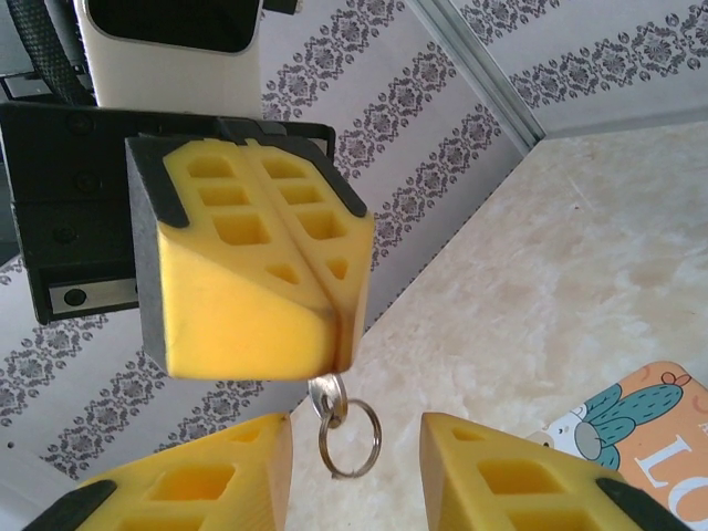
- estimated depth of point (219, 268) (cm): 8.1
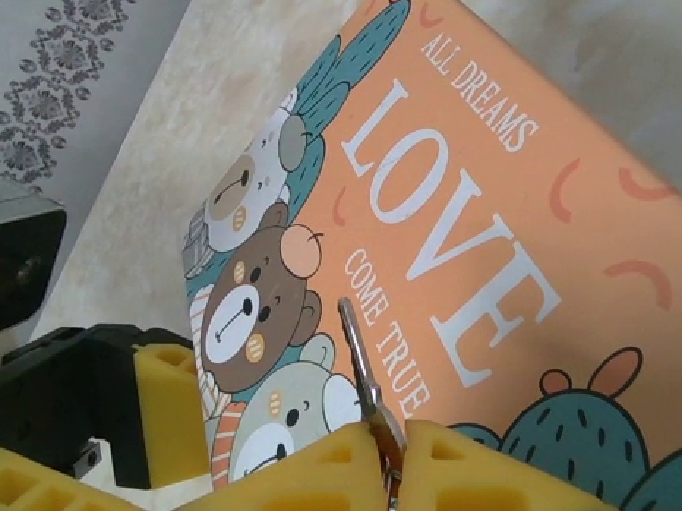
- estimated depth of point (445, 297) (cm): 11.6
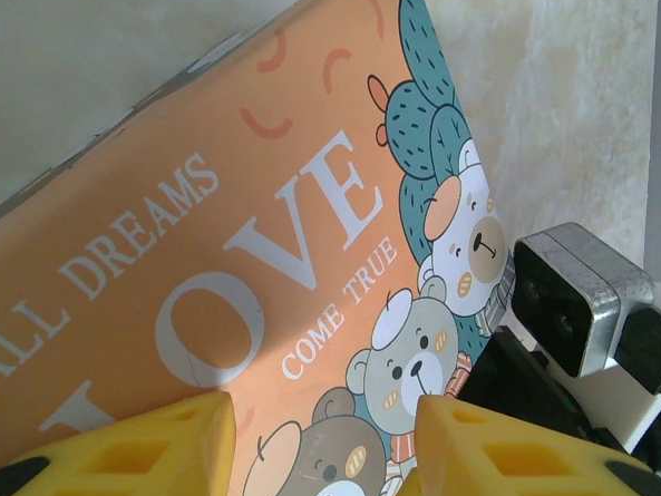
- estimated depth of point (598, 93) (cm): 38.2
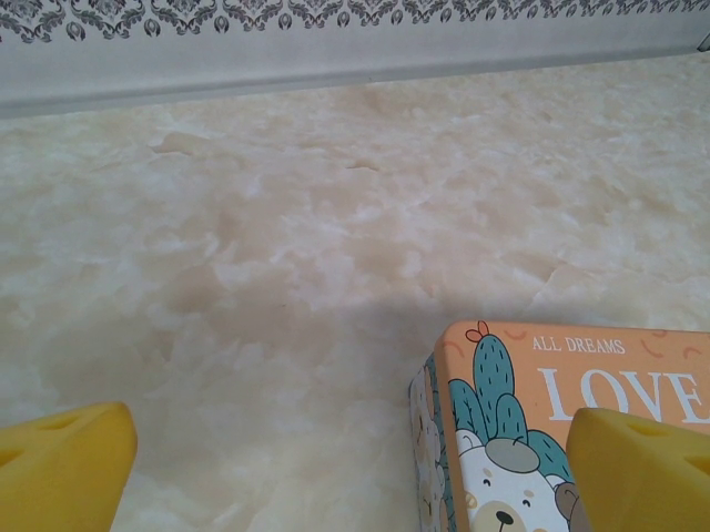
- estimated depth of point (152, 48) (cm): 38.8
